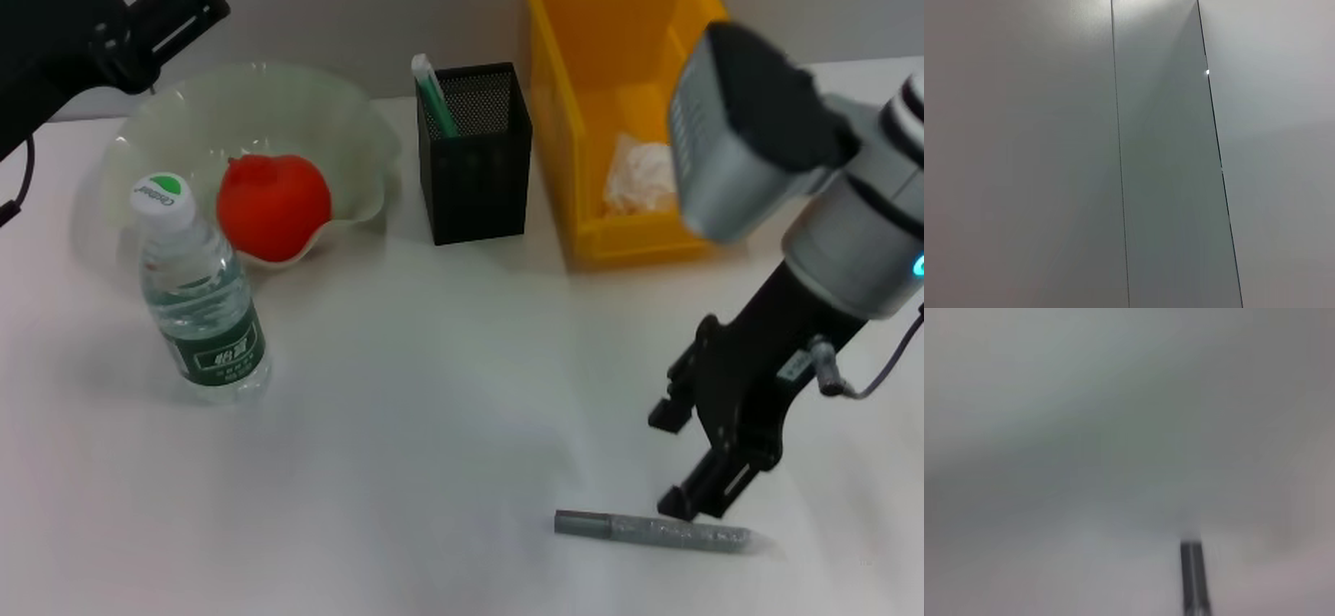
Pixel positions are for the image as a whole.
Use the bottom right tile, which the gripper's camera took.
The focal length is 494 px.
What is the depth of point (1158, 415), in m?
0.302
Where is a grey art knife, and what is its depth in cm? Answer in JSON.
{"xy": [1191, 576], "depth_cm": 25.2}
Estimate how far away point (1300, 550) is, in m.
0.259
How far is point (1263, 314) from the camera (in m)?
0.315
